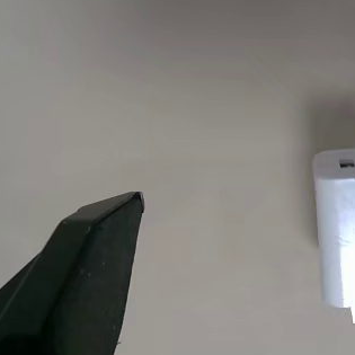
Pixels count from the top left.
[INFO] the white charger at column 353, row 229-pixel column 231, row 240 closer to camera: white charger at column 353, row 229
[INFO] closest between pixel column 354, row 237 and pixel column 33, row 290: pixel column 33, row 290
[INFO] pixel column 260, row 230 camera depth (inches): 6.6
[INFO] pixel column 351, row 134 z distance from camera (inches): 5.9
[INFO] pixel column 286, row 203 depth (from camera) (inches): 6.4
